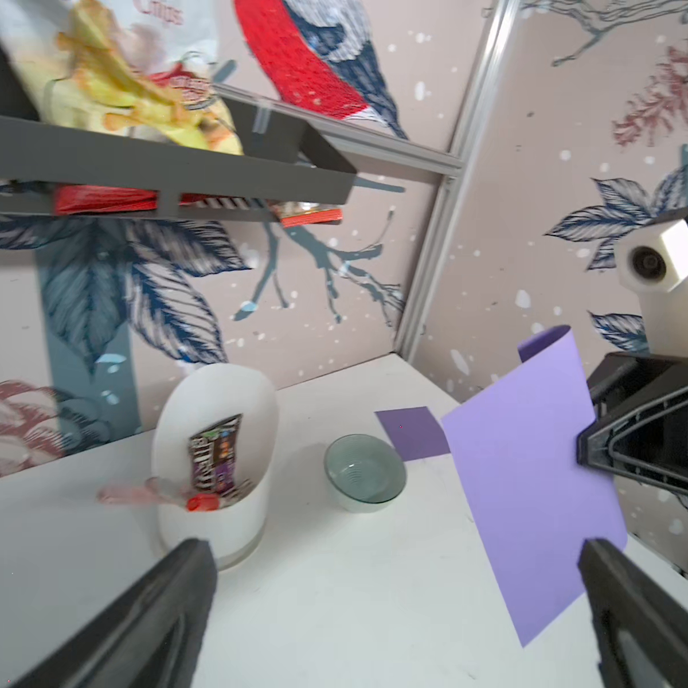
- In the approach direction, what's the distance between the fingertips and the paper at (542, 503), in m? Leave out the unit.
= 0.066
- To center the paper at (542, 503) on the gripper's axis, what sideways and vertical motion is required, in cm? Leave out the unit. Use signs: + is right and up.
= 6.7, -5.9
